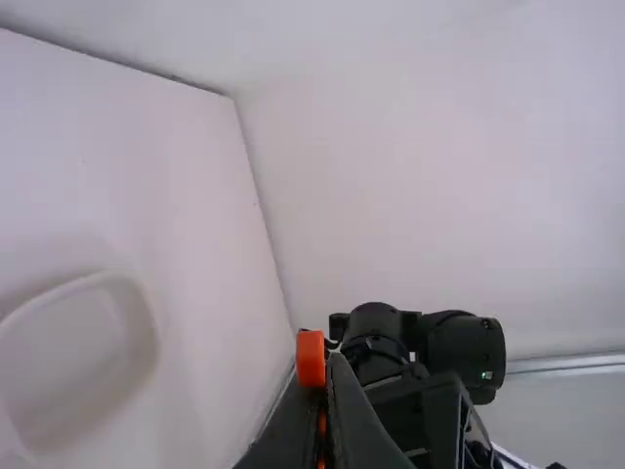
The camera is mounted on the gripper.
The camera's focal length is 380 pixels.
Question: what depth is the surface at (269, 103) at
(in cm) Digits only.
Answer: 93.7

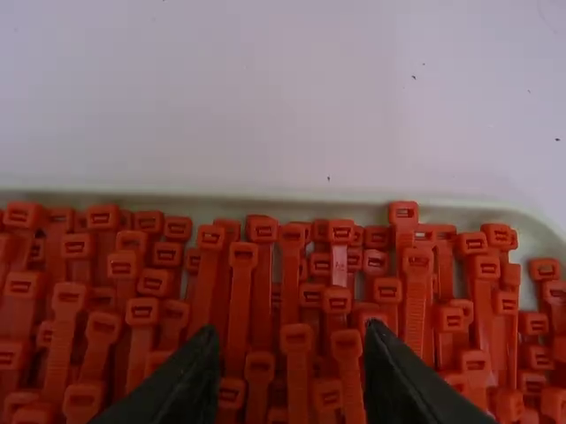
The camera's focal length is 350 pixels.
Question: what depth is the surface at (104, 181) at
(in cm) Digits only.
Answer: 12.8

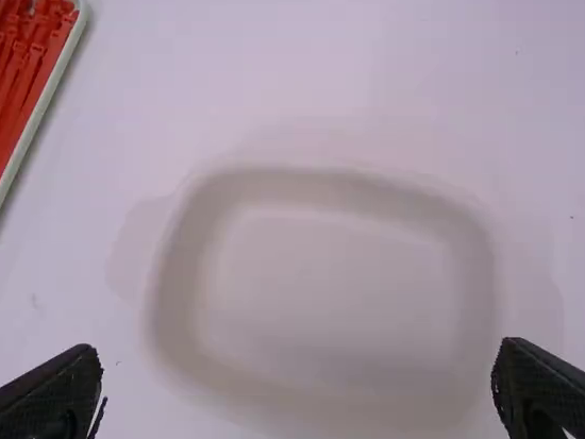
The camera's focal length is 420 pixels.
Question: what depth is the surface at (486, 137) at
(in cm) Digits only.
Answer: 27.8

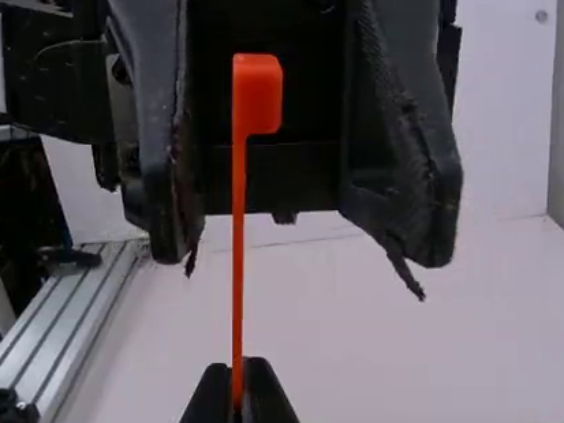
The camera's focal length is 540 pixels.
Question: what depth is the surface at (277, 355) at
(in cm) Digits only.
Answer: 64.4

